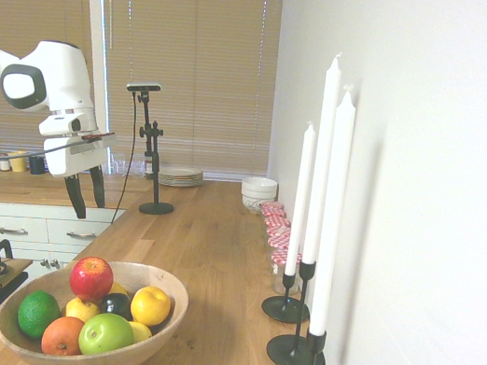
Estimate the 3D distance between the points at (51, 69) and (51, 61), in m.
0.015
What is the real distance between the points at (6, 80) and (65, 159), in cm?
20.0
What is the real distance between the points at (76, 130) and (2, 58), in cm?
30.3
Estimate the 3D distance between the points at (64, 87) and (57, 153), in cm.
13.3
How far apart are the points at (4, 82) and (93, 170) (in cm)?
23.8
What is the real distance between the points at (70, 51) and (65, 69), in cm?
3.5
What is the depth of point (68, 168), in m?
0.703
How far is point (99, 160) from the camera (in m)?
0.826
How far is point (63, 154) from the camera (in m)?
0.686
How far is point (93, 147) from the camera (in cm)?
80.4
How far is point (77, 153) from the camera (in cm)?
73.9
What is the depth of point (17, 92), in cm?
71.3
